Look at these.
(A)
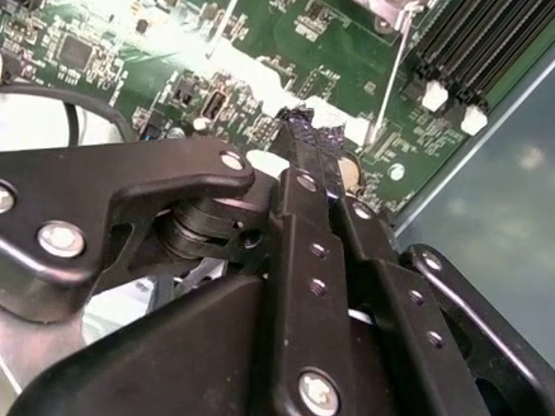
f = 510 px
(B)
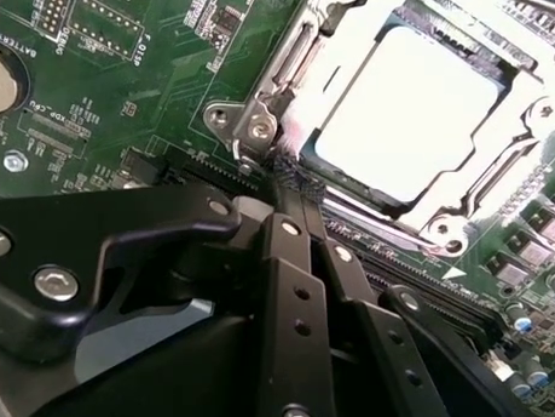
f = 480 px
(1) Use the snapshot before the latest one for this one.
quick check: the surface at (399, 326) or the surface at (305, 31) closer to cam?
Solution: surface at (399, 326)
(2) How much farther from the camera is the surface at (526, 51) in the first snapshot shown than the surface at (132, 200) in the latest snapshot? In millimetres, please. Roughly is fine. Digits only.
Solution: 102
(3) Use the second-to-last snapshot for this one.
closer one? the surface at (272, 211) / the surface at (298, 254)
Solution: surface at (298, 254)
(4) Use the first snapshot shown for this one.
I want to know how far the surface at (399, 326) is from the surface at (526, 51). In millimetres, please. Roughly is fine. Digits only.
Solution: 160
